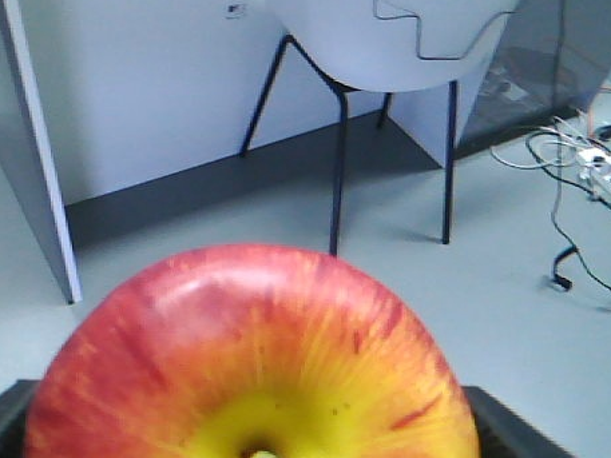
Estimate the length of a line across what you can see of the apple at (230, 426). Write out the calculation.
Actual size ≈ 6.9 cm
Endpoints: (27, 426), (473, 426)
Size in pixels = 473 - 27 = 446 px
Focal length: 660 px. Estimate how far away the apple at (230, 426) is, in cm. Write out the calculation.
Depth = focal length × actual size / size in pixels = 660 × 6.9 / 446 = 10.2 cm
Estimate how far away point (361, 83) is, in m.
1.408
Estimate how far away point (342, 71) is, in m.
1.400
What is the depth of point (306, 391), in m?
0.103
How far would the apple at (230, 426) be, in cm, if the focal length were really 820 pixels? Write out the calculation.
Depth = focal length × actual size / size in pixels = 820 × 6.9 / 446 = 12.7 cm
